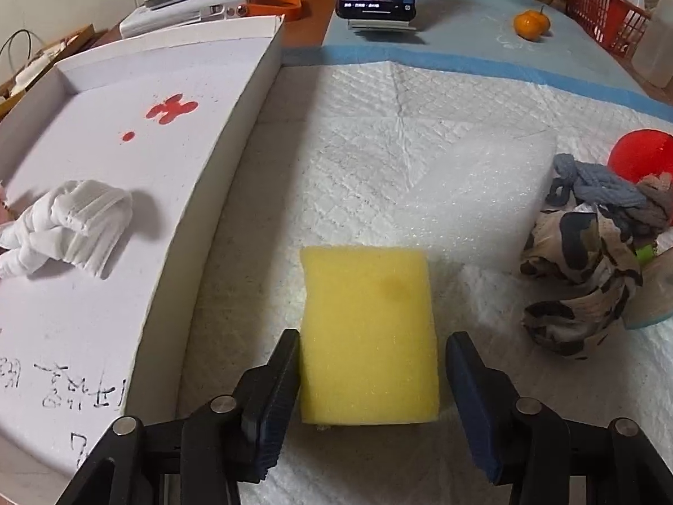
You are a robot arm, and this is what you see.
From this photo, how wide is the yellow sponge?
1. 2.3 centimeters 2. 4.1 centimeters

2

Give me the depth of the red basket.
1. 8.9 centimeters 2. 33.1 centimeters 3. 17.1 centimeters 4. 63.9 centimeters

2

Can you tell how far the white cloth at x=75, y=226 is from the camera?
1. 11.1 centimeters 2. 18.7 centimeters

1

